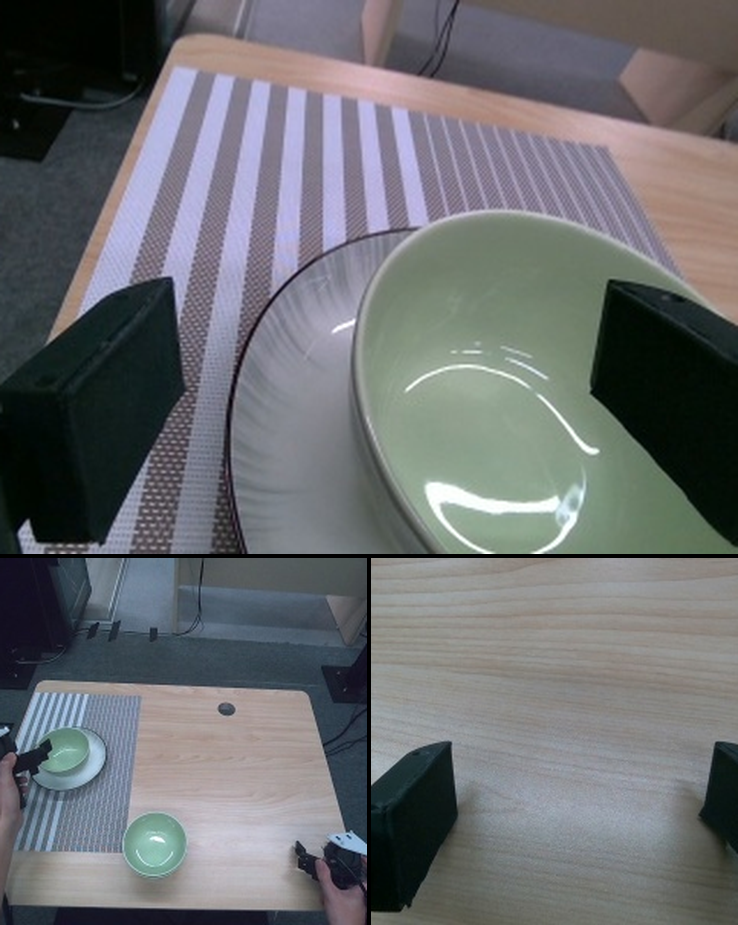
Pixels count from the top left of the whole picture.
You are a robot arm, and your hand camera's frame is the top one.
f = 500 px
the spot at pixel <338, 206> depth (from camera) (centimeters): 25.6
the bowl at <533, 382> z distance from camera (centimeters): 20.2
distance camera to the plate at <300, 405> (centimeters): 17.1
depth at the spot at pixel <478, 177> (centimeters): 30.4
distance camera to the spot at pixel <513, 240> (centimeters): 16.7
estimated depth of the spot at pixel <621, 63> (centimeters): 214.4
